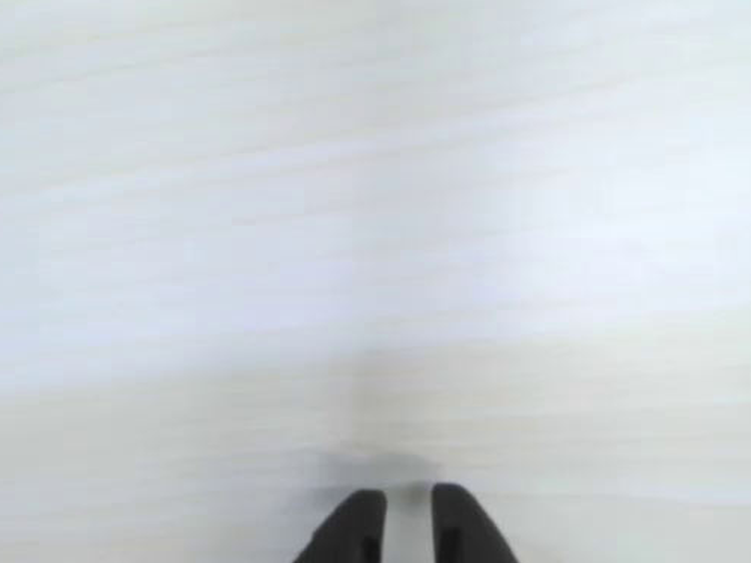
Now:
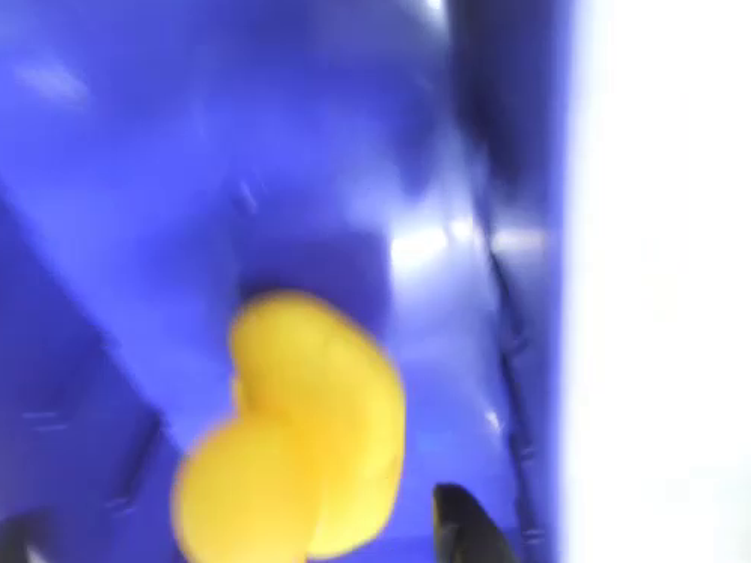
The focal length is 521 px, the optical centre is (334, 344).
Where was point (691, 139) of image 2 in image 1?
[196, 225]
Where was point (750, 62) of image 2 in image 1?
[251, 153]
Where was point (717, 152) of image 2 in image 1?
[224, 244]
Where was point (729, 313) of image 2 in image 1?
[255, 442]
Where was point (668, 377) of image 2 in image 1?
[194, 516]
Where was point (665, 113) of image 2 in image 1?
[169, 194]
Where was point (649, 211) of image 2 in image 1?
[159, 297]
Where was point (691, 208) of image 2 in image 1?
[203, 302]
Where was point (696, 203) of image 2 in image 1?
[206, 297]
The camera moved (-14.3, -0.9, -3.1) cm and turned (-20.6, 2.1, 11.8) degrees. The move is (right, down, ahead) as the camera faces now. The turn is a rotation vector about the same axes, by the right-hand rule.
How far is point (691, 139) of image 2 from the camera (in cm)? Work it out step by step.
In image 1: (196, 225)
Lens distortion: small
Corrected for the turn = (196, 225) rotated by (20.6, -2.1, -11.8) degrees = (105, 39)
Shift in x = 105 - 691 = -586 px
Pixels from centre = 105 - 334 = -229 px
Depth = (focal length * move right - pixels from centre * move ahead) / shift = (521 * (-14.3) - (-229) * (-3.1)) / (-586) = (-7450.3 - 709.9) / (-586) = -8160.2 / (-586) = 13.9 cm
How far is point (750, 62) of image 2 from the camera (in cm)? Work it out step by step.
In image 1: (251, 153)
Lens distortion: small
Corrected for the turn = (251, 153) rotated by (20.6, -2.1, -11.8) degrees = (141, -75)
Shift in x = 141 - 750 = -609 px
Pixels from centre = 141 - 334 = -193 px
Depth = (focal length * move right - pixels from centre * move ahead) / shift = (521 * (-14.3) - (-193) * (-3.1)) / (-609) = (-7450.3 - 598.3) / (-609) = -8048.6 / (-609) = 13.2 cm
